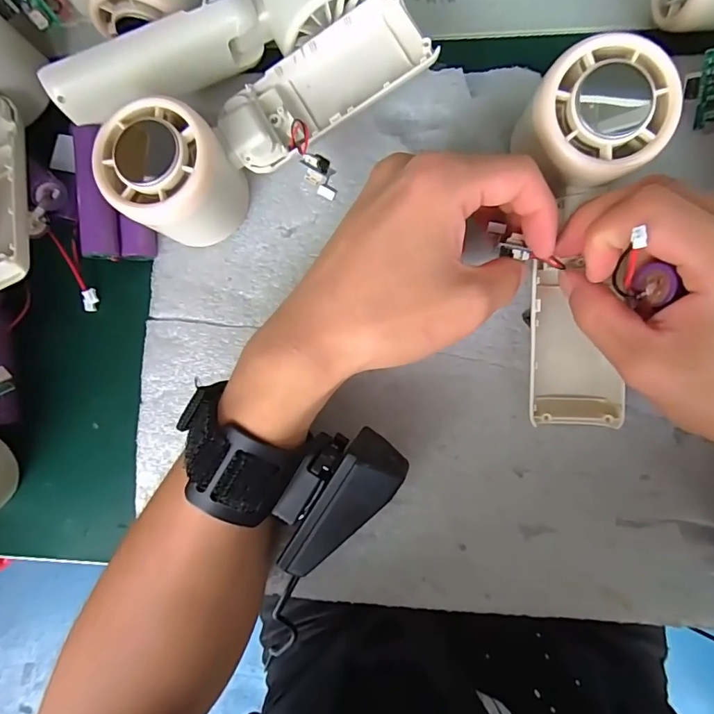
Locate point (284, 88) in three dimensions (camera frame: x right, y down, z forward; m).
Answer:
(-0.037, -0.136, 0.232)

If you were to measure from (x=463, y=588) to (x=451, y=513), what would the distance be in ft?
0.118

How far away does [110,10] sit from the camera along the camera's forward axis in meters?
0.234

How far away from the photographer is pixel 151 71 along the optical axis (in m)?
0.229

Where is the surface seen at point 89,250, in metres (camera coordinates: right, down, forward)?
(-0.140, -0.056, 0.244)

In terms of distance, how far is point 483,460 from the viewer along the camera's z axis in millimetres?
234

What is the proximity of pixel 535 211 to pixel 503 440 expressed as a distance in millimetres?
112

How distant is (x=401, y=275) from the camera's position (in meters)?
0.165

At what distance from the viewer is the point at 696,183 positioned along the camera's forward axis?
0.756ft

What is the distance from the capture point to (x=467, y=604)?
0.753 ft

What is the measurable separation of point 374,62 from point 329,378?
163 millimetres

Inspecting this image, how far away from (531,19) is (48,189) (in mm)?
285

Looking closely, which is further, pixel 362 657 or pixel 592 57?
pixel 362 657

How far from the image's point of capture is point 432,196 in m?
0.163

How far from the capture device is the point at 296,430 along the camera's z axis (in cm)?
18.6

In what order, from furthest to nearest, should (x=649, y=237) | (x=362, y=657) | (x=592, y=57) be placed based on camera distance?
1. (x=362, y=657)
2. (x=592, y=57)
3. (x=649, y=237)

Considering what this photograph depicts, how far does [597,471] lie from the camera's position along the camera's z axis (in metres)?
0.227

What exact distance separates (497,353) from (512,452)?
5.0 cm

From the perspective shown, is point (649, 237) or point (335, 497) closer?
point (649, 237)

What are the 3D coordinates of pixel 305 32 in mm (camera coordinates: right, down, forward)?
(-26, -161, 226)

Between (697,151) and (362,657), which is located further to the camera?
(362,657)

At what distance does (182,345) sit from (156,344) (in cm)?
1.6

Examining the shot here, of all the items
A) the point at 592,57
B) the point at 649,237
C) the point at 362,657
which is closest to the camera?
the point at 649,237
